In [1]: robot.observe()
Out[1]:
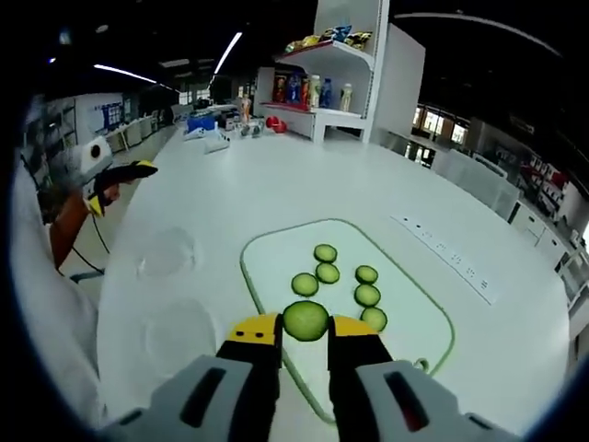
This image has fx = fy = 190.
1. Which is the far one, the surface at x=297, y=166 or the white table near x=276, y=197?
The surface at x=297, y=166.
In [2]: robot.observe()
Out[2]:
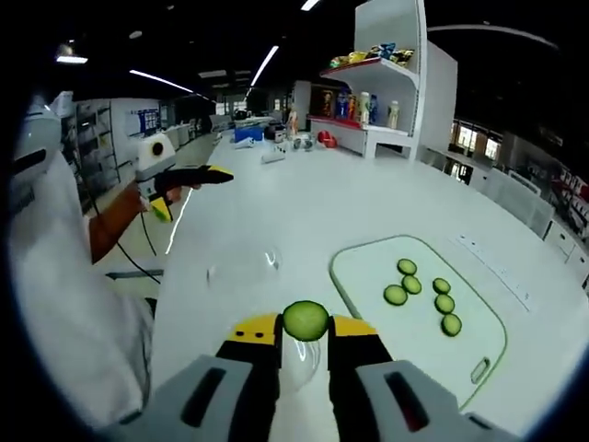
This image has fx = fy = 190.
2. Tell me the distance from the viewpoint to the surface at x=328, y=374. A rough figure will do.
143 mm.
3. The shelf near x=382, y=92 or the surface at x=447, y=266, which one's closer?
The surface at x=447, y=266.
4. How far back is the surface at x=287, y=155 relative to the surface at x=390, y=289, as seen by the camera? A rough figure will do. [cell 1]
412 mm.
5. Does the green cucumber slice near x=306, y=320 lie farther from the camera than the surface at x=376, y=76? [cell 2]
No.
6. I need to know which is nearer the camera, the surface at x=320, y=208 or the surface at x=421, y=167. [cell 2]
The surface at x=320, y=208.
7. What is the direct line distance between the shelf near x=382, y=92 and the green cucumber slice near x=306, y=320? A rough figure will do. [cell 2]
1320 mm.
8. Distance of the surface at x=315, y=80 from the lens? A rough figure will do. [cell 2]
5099 mm.
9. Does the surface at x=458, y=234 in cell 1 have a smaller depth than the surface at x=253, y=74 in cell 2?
Yes.
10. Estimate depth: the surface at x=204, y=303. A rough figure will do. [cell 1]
191 mm.
